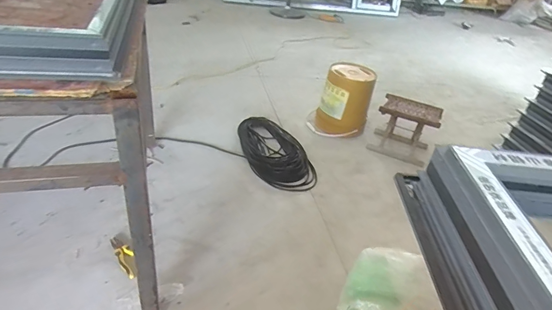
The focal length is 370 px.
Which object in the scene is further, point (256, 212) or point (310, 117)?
point (310, 117)

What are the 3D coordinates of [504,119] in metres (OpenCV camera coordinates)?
(1.533, -0.241, 2.460)

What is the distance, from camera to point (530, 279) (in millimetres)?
268

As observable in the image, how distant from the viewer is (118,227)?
1.32m

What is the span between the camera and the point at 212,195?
1.57 meters

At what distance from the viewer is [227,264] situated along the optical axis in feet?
4.24

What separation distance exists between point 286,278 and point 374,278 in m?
0.39

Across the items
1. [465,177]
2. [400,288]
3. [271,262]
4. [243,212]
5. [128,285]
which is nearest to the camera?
[465,177]

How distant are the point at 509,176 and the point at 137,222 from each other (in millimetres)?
742

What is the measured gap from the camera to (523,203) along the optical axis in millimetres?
450

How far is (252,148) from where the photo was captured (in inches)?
72.63

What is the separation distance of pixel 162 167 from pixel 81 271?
1.929 ft

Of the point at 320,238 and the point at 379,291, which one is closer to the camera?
the point at 379,291

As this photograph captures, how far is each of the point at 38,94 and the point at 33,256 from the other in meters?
0.78

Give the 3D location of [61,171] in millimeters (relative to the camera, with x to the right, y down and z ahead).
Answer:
(-428, 33, 732)

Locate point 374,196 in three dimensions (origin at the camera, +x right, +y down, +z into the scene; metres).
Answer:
(0.426, 0.180, 1.584)

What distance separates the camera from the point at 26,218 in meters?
1.26

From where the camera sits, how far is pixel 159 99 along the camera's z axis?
2.02 m

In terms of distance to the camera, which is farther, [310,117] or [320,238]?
[310,117]

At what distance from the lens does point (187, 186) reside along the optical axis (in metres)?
1.59

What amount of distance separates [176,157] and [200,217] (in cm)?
40.0

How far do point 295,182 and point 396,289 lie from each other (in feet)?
2.68

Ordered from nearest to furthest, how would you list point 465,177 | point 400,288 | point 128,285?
1. point 465,177
2. point 400,288
3. point 128,285
